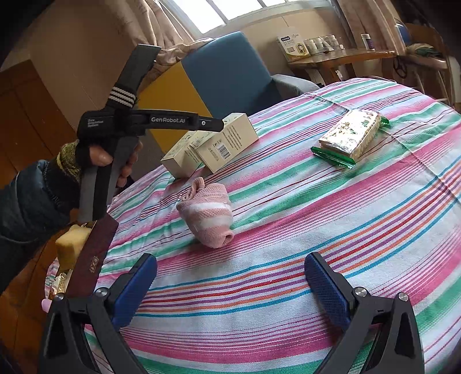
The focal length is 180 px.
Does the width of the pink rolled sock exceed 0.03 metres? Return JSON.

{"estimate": true}

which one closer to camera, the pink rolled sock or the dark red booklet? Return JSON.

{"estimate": "pink rolled sock"}

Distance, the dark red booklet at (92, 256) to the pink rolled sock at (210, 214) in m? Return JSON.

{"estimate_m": 0.288}

